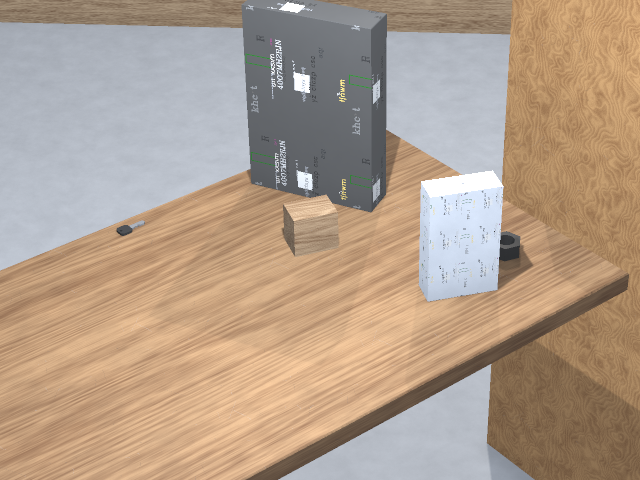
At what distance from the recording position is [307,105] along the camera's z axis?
2.025 metres

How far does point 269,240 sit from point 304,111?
0.614ft

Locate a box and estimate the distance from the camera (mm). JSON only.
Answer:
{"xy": [460, 235], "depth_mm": 1848}

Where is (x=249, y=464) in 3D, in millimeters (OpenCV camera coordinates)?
(-80, 254, 1646)

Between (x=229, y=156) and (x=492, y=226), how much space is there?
83.40 inches

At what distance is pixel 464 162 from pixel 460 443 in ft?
3.630

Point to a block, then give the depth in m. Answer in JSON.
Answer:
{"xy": [310, 225], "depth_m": 1.966}

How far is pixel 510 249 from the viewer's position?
6.429ft

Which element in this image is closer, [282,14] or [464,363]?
[464,363]

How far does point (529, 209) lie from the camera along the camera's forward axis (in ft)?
8.411

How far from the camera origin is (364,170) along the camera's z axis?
204.0cm

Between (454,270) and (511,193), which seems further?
(511,193)

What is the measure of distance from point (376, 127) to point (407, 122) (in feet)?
6.702

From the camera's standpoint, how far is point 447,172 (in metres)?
2.162

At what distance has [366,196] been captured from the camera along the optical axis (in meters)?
2.063

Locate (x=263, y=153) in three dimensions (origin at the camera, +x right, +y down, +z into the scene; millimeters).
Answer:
(-82, -125, 2105)

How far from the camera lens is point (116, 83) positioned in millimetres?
4272

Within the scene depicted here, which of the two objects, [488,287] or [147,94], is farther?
[147,94]

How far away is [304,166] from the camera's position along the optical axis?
2084 millimetres
